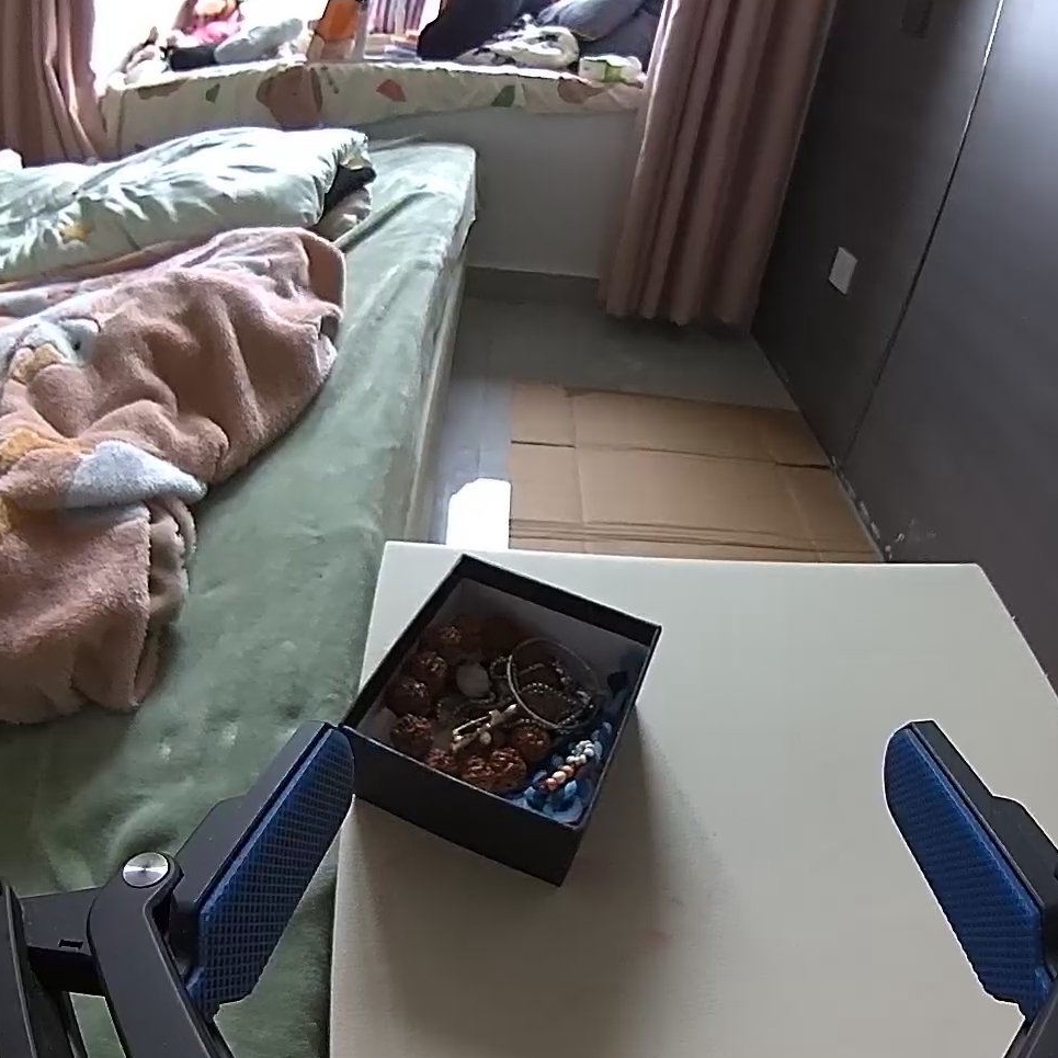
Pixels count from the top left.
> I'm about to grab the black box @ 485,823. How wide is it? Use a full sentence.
The real-world width of the black box @ 485,823 is close to 0.108m.
